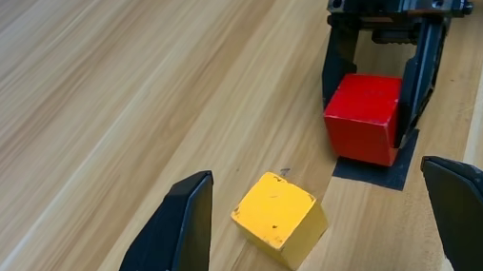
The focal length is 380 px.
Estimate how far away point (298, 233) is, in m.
0.21
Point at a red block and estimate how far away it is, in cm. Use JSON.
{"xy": [360, 114], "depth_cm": 22.6}
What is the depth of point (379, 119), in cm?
22.0
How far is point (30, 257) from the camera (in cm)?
27.7
